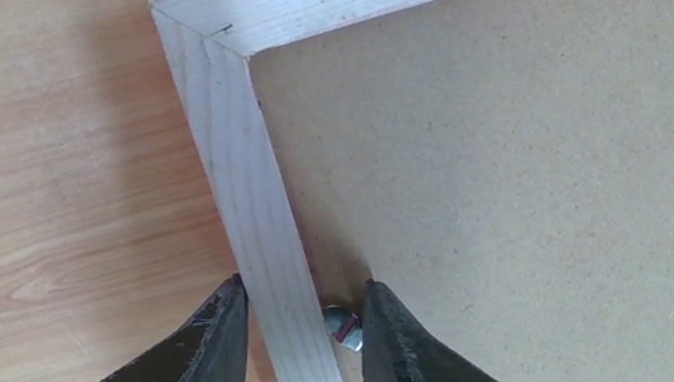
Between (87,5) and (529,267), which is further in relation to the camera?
(529,267)

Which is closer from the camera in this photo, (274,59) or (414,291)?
(274,59)

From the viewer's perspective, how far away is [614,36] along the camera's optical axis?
5.90 inches

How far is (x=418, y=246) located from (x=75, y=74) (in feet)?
0.286

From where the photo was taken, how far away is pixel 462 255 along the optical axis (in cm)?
16.1

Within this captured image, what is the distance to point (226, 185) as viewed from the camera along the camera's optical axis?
0.468 ft

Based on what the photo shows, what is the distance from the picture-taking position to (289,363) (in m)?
0.162

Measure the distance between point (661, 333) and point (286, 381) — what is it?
0.103 m

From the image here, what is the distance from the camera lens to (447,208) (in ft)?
0.514

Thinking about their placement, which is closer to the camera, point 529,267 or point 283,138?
point 283,138

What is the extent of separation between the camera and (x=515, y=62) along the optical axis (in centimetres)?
14.8

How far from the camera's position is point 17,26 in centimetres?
12.7

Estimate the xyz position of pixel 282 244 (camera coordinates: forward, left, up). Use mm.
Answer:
(152, 13, -13)

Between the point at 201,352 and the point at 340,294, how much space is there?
6.8 centimetres

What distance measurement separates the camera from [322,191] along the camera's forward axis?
0.494 feet

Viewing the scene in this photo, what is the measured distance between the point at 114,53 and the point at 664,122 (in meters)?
0.127

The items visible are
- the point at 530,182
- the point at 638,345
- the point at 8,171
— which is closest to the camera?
the point at 8,171

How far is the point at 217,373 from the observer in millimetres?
89

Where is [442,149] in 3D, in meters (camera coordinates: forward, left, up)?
(0.151, -0.024, 0.010)

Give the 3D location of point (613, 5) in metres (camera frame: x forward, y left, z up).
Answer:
(0.147, -0.061, 0.041)

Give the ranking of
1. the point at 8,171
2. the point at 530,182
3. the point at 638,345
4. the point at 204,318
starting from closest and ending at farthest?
the point at 204,318 → the point at 8,171 → the point at 530,182 → the point at 638,345

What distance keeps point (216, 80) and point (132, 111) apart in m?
0.019

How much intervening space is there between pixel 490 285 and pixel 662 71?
6.5 centimetres
